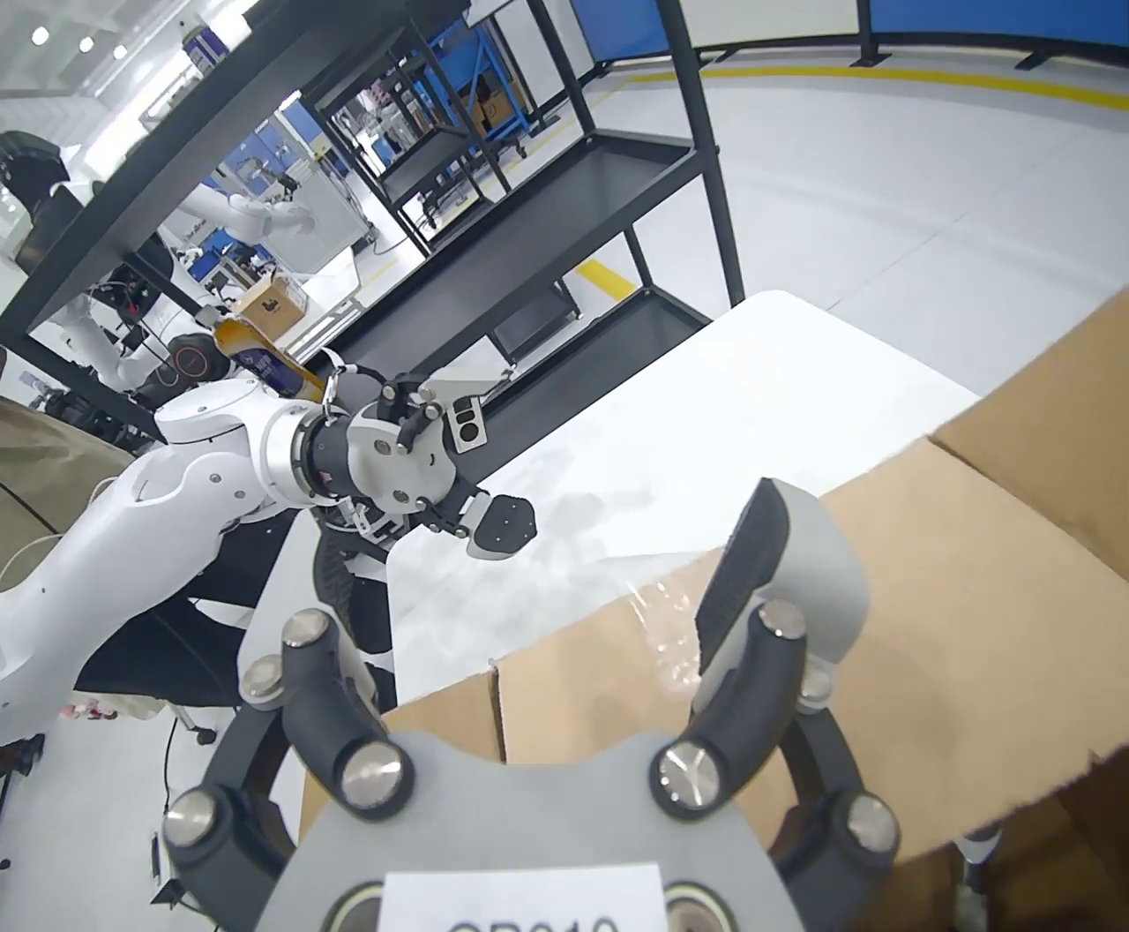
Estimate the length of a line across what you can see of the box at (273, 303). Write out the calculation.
Real size ~ 17.6 cm
Opposite edges: (251, 287), (297, 322)
Size in the image = sqrt((297 - 251)**2 + (322 - 287)**2) = 58 px
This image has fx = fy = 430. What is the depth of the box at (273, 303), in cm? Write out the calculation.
Distance from the camera = focal length * real size / size in the image = 430 * 17.6 / 58 = 130.5 cm
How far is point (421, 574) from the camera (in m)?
0.505
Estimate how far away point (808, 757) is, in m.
0.073
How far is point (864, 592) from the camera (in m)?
0.075
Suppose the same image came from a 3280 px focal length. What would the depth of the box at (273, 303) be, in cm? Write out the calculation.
Distance from the camera = focal length * real size / size in the image = 3280 * 17.6 / 58 = 995.3 cm
